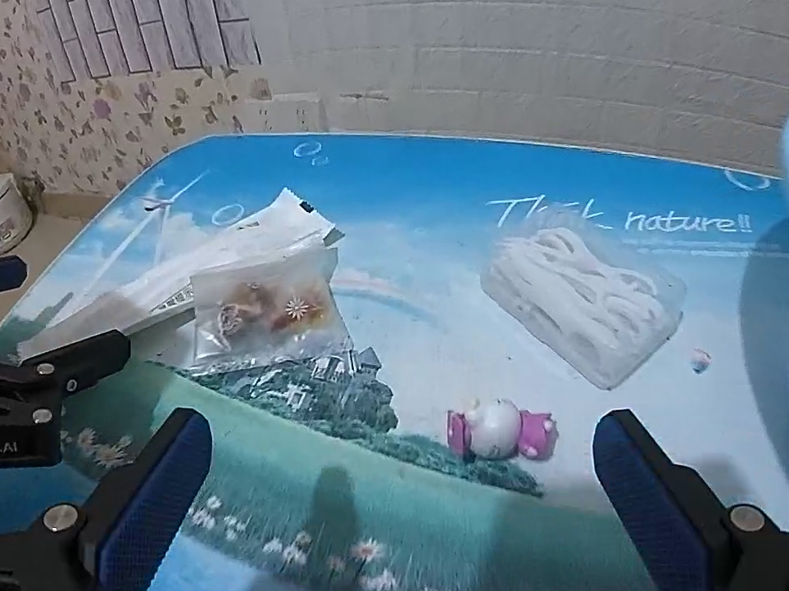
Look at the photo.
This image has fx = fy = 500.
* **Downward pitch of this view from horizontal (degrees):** 45 degrees
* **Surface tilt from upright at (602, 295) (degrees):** 88 degrees
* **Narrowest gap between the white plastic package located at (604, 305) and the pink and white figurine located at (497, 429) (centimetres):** 3 centimeters
